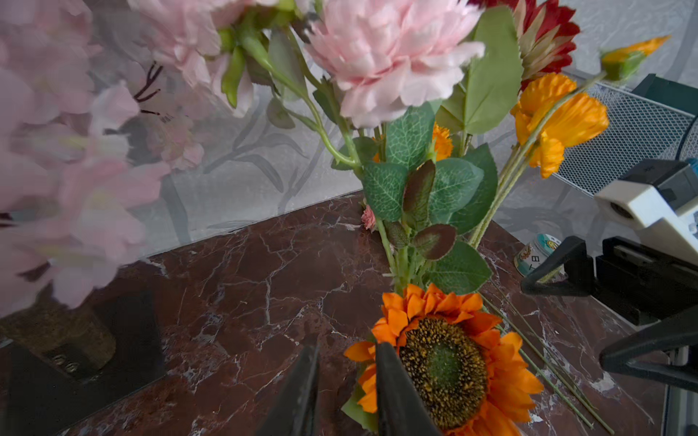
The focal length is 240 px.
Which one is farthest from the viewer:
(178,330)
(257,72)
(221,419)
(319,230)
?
(319,230)

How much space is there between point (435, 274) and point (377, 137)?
84mm

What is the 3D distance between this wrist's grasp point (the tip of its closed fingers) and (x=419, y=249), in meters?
0.070

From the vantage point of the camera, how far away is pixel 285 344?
383 millimetres

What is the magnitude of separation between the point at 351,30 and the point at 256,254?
45.8 centimetres

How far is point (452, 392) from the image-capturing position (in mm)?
139

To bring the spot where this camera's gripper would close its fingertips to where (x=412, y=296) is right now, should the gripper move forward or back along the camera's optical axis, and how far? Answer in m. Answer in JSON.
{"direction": "forward", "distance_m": 0.055}

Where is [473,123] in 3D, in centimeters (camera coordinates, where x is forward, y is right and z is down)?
(19.5, 10.1, -7.0)

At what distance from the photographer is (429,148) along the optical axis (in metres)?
0.136

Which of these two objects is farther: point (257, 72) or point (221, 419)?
point (221, 419)

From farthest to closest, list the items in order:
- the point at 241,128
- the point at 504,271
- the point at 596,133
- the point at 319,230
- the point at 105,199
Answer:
the point at 504,271
the point at 319,230
the point at 241,128
the point at 596,133
the point at 105,199

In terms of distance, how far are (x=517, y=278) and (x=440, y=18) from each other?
67.1cm

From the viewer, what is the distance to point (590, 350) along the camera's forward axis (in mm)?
499

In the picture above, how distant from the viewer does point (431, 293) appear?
0.147 metres

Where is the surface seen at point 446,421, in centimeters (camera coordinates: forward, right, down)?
(13.5, 5.5, 10.6)

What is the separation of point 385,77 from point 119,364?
1.482 ft

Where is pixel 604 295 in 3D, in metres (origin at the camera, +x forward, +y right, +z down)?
(0.261, 0.275, 0.079)

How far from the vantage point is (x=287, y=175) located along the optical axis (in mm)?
553

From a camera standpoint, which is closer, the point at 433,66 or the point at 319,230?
the point at 433,66

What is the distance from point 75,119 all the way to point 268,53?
0.139 metres

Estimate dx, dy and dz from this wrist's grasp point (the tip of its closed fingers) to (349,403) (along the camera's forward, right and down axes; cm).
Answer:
(4.2, 0.1, 4.8)

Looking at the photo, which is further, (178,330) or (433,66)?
(178,330)

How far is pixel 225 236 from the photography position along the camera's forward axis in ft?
1.643

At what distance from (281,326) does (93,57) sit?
36.5cm

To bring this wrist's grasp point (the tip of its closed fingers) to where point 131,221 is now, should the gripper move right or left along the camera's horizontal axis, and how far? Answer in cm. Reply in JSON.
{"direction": "left", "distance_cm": 8.0}

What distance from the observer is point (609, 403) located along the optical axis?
430 millimetres

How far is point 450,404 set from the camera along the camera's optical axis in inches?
5.38
